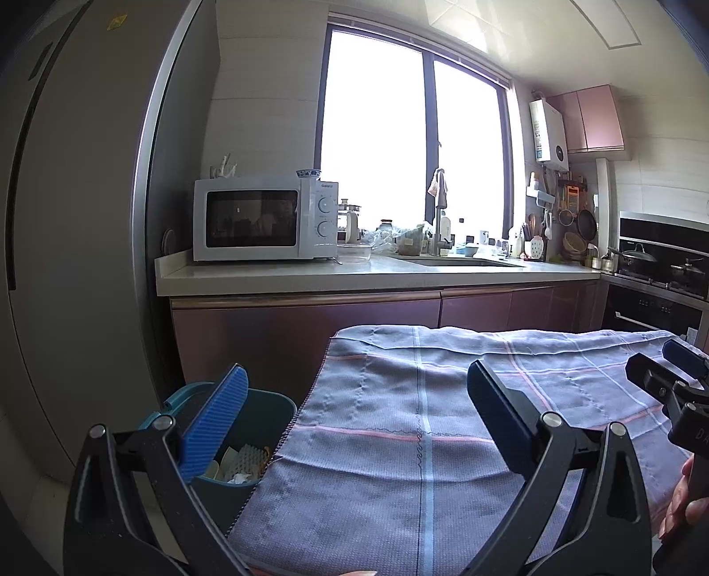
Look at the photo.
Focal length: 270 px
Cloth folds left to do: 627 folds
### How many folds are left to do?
There are 627 folds left to do.

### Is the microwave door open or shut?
The microwave door is shut.

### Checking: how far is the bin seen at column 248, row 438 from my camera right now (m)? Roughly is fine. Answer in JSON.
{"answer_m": 0.37}

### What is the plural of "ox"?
The plural of "ox" is "oxen".

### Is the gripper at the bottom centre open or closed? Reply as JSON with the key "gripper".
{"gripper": "open"}

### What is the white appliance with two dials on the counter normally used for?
It is normally used for heating food.

